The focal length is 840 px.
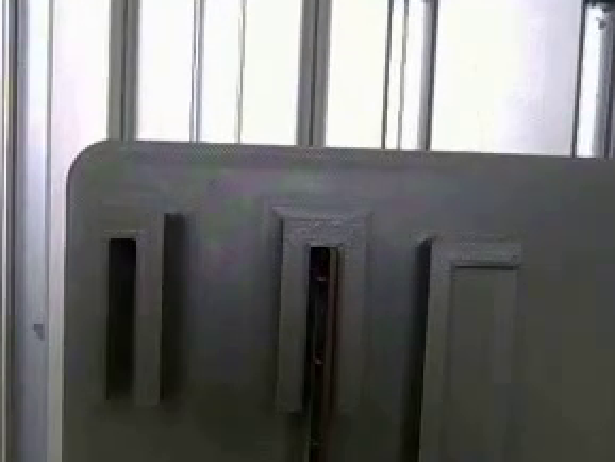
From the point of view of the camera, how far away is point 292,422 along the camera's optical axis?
16.8cm

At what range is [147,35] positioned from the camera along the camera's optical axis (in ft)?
0.583

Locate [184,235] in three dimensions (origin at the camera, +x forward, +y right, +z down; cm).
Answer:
(16.7, -2.5, 0.1)

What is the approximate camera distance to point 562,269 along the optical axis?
0.558 feet

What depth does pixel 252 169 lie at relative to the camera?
0.168 m

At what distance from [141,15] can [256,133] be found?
3.4 centimetres

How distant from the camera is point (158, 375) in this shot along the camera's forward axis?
152 mm

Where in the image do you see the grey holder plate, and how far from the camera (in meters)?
(554, 446), 0.171 meters

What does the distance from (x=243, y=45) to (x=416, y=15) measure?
0.036 m

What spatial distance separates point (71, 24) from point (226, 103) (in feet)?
0.118

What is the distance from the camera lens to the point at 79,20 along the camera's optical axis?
0.581ft

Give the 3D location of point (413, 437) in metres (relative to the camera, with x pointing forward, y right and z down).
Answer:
(0.169, 0.022, 0.042)

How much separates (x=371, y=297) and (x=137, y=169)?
0.053 m

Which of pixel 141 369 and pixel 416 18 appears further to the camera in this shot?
pixel 416 18

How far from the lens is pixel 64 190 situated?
0.580ft

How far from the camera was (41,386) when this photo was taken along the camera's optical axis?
0.176 m
